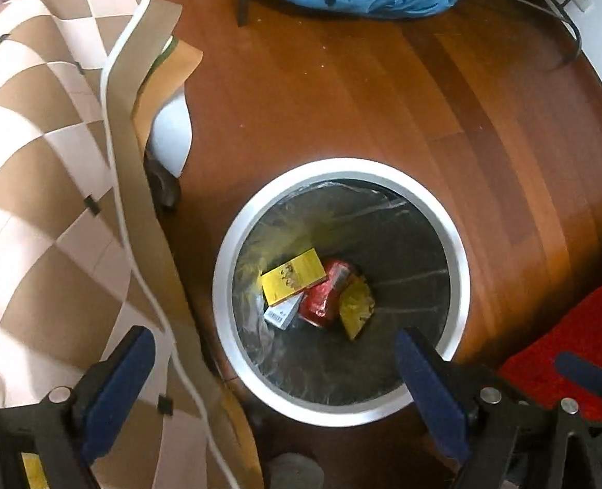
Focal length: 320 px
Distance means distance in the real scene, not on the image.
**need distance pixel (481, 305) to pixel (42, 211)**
~28.2 in

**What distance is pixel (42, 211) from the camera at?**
~4.1 in

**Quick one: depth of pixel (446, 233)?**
~11.6 in

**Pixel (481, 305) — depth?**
~23.4 in

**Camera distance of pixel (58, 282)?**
~4.0 in

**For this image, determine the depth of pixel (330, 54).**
~24.7 in

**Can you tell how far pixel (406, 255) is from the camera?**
~14.6 in

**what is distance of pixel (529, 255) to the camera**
~25.0 in

